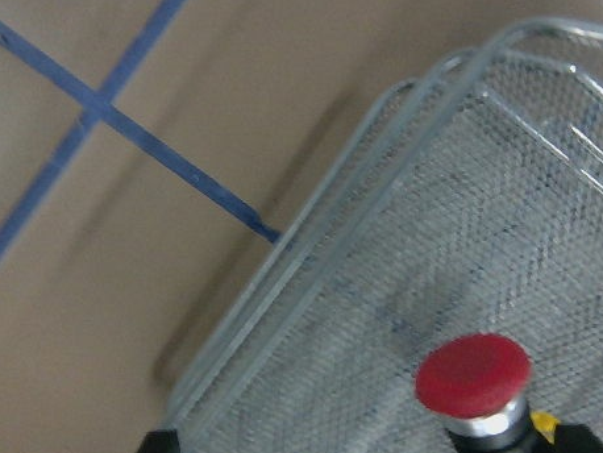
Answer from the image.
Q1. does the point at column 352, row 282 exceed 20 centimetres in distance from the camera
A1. Yes

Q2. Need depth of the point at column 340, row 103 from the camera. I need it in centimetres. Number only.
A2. 36

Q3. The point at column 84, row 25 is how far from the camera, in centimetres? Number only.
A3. 33

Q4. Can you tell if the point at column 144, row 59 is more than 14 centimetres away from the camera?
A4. Yes

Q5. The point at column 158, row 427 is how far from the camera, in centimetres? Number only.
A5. 38

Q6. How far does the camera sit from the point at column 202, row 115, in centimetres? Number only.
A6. 35

